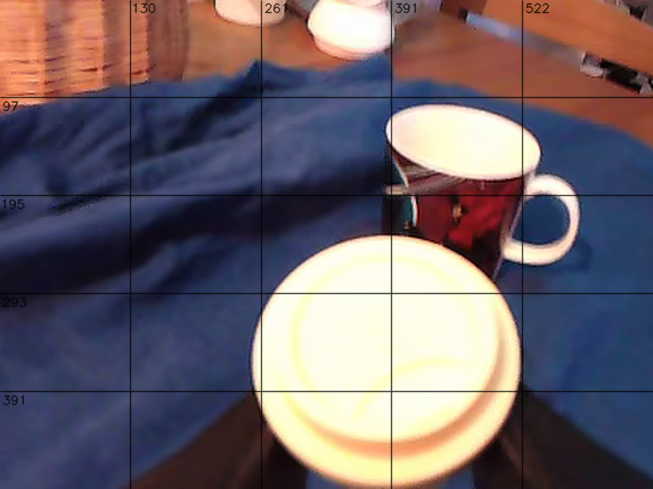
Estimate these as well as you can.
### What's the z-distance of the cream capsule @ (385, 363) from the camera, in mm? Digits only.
95

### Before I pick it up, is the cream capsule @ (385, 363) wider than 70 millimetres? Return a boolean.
False

